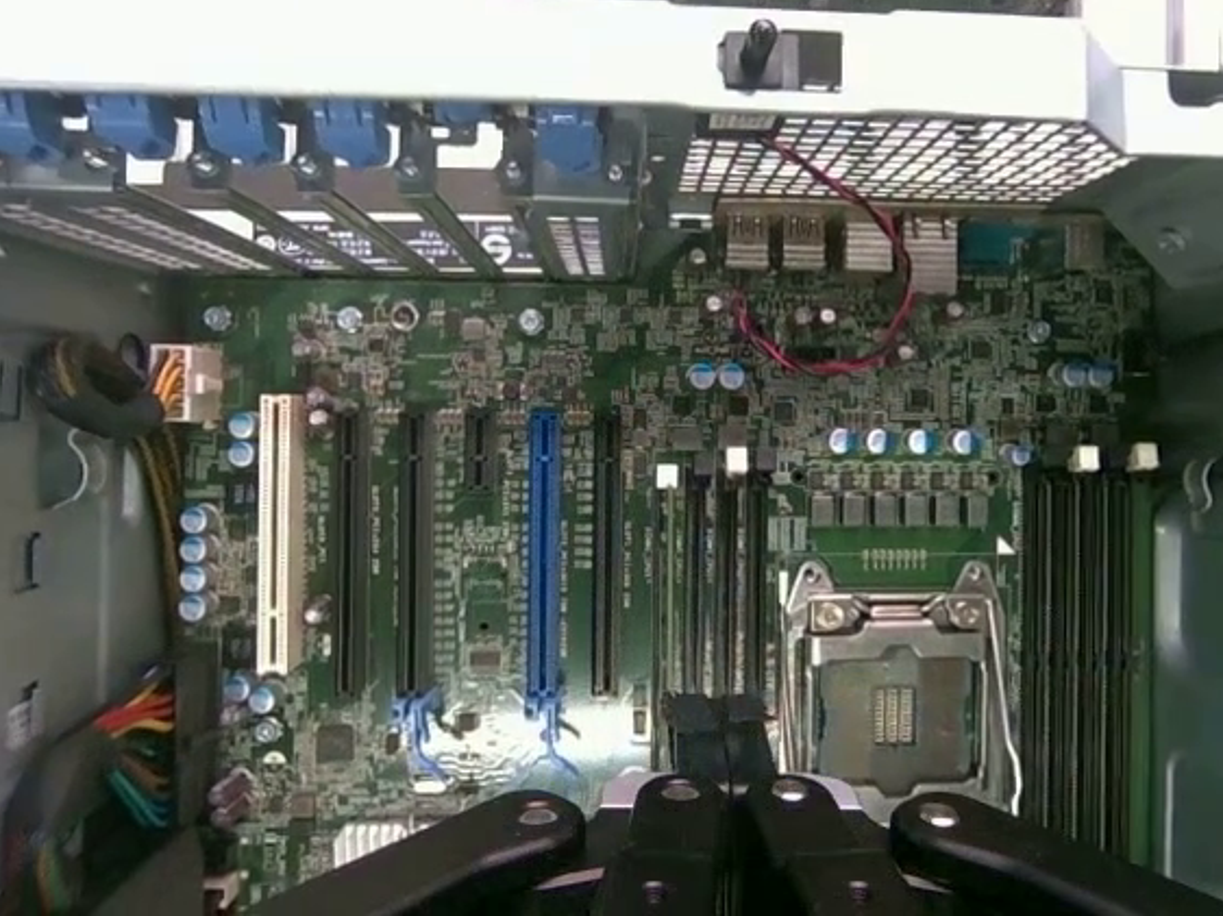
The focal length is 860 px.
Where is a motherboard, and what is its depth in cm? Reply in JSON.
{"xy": [505, 514], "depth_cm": 28.2}
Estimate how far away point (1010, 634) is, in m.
0.29
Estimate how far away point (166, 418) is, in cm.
25.0
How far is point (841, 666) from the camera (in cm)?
28.5
